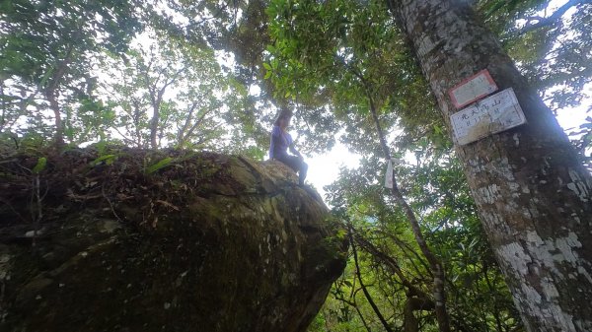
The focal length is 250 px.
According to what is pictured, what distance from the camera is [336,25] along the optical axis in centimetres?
289

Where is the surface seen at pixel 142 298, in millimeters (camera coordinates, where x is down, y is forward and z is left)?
(880, 1646, 1014)

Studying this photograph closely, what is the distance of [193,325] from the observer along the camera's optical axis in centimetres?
188

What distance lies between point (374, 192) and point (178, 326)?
3.90 metres

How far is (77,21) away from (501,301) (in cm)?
648

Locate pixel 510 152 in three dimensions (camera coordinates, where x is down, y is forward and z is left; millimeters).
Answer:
(-68, 1235, -1064)

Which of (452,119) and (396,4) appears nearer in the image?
(452,119)

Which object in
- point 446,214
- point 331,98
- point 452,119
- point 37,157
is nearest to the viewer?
point 452,119

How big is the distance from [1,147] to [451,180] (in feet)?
16.2

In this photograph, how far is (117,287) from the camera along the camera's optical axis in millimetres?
1572

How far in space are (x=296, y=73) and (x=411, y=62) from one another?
1561 millimetres

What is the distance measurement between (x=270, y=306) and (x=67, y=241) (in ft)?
6.15

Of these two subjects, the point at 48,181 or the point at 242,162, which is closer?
the point at 48,181

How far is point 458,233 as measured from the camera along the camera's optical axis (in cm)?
331

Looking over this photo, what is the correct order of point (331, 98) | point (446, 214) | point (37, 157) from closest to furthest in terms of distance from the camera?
point (37, 157)
point (446, 214)
point (331, 98)

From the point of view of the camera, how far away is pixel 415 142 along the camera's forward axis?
4.68 metres

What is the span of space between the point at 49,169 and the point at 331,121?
7002 millimetres

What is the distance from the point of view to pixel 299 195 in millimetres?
4004

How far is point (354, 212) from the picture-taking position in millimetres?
4086

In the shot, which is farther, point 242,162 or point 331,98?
point 331,98

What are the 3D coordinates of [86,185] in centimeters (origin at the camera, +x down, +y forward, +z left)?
(14, 182, 153)

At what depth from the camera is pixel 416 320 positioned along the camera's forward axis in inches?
111

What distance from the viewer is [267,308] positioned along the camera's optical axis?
2.58m
